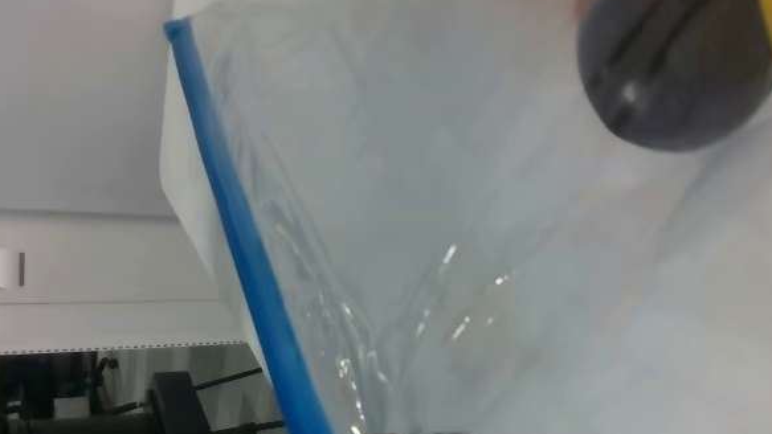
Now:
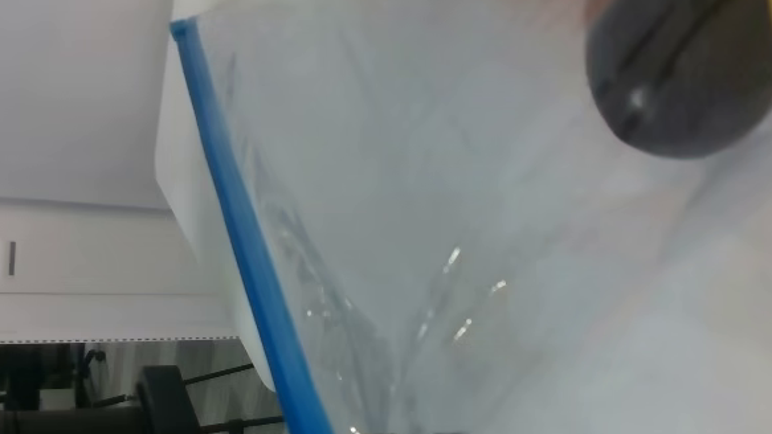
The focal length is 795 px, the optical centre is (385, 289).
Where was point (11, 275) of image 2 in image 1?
[21, 286]
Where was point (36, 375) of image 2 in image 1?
[49, 384]
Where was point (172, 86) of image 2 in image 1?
[174, 92]
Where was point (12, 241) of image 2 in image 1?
[21, 252]
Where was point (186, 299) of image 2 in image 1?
[195, 305]
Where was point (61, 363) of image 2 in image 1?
[74, 371]
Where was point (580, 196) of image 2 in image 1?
[585, 185]
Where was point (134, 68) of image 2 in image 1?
[136, 74]
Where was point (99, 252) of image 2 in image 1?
[108, 260]
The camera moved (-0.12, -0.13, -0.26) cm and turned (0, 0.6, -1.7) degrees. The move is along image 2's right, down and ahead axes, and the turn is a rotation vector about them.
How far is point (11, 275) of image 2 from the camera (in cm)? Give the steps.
In image 1: (21, 286)
Lens distortion: small
Without the rotation = (21, 286) rotated by (0, -0.6, 1.7) degrees = (11, 275)
Disparity in x = 11 − 11 = 0 px, too small to triangulate
Estimated depth ≈ 145.6 cm
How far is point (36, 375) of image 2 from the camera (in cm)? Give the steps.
In image 1: (49, 384)
Lens distortion: small
Without the rotation = (49, 384) rotated by (0, -0.6, 1.7) degrees = (36, 374)
Disparity in y = 374 − 375 = -1 px, too small to triangulate
Estimated depth ≈ 685.9 cm
